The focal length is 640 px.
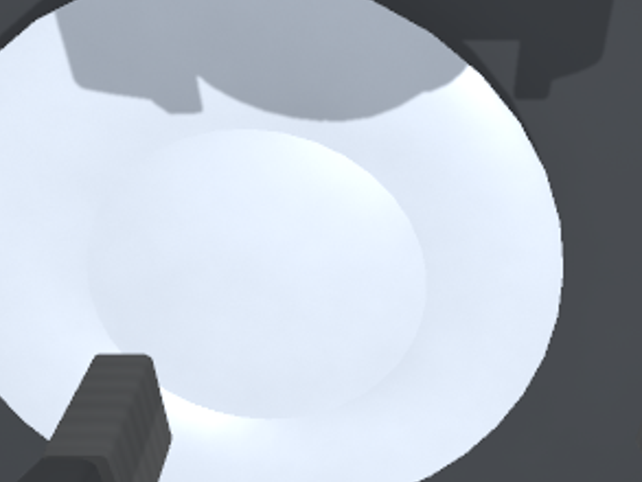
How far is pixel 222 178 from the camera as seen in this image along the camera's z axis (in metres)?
0.209

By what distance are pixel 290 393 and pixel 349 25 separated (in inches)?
5.50

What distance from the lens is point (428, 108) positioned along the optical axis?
7.37 inches

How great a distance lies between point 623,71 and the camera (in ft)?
0.629

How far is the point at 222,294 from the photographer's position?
0.229 metres

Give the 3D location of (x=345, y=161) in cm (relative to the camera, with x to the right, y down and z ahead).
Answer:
(0.8, -2.5, 20.4)

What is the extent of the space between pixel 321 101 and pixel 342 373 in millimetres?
106

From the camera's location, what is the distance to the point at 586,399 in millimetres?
250

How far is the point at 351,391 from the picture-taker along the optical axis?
0.811 feet

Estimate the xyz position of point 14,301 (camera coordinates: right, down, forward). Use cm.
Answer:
(-10.5, 2.1, 22.5)

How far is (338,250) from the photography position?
0.718 feet

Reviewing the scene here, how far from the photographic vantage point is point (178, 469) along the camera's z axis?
0.848 ft
